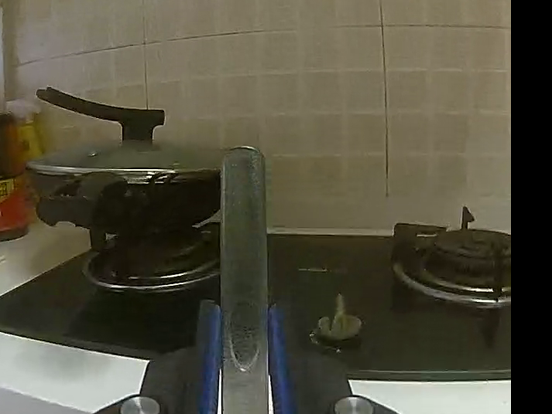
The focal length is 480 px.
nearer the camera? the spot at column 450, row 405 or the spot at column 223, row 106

The spot at column 450, row 405

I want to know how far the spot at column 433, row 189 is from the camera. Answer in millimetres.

798 millimeters

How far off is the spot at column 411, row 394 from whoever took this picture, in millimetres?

326 millimeters

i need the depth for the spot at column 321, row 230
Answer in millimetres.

828 millimeters

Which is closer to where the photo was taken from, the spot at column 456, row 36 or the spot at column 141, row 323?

The spot at column 141, row 323

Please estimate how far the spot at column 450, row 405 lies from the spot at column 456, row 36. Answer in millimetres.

643 millimeters

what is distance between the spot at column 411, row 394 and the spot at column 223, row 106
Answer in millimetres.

650 millimeters

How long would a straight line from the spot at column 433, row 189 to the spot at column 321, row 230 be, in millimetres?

213 millimeters

